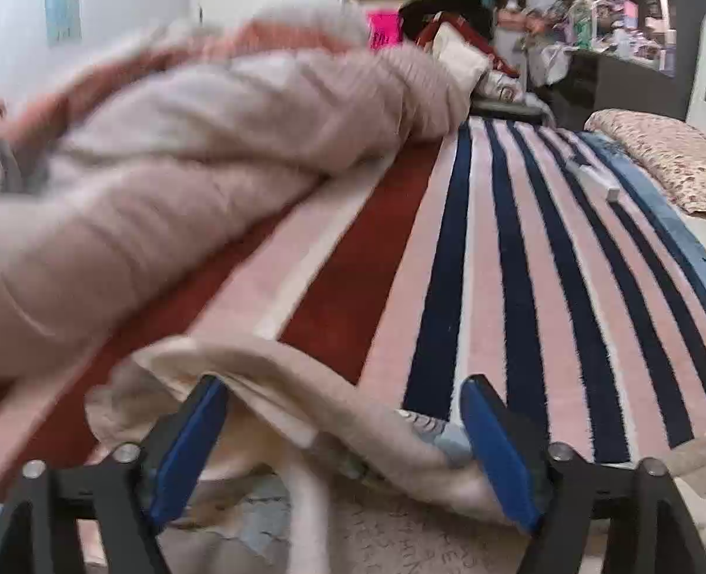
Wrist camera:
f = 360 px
Which sits closer to the camera, the surface at (183, 177) or the surface at (529, 88), in this frame?
Answer:
The surface at (183, 177) is nearer.
Not the pixel distance, the real one: how far is the surface at (157, 87) from the surface at (241, 199)?
Answer:
Just about 7.0 inches.
If you measured from the camera, how much farther would the bunched pink duvet at (141, 192) be than the surface at (393, 568)?
Answer:
Around 6.2 inches, I think.
